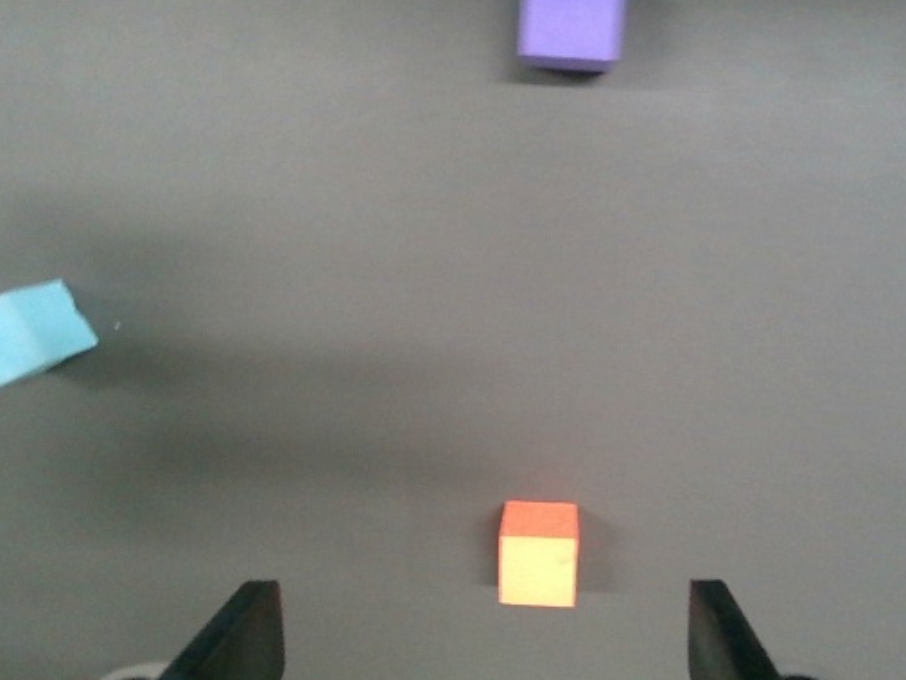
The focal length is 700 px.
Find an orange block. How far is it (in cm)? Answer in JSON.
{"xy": [539, 555], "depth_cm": 55.6}
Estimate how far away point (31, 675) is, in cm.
68.9
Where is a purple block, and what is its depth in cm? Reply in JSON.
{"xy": [571, 11], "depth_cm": 45.2}
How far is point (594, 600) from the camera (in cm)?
62.9
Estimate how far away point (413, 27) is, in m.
0.516
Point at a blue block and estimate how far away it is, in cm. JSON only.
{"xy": [20, 334], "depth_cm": 53.4}
